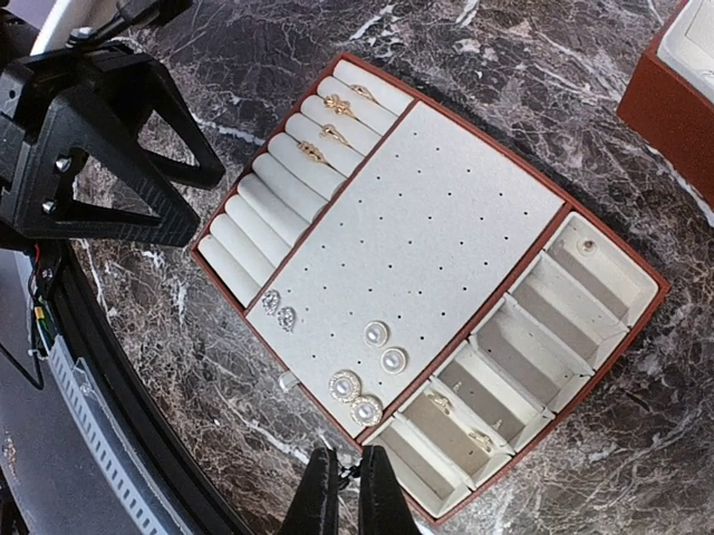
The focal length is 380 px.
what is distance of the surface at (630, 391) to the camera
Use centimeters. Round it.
14
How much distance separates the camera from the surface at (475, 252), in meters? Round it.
0.16
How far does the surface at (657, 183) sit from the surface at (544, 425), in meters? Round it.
0.13
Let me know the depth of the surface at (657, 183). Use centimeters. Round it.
15
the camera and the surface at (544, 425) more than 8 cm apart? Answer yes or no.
yes
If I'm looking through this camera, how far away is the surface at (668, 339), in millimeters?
139
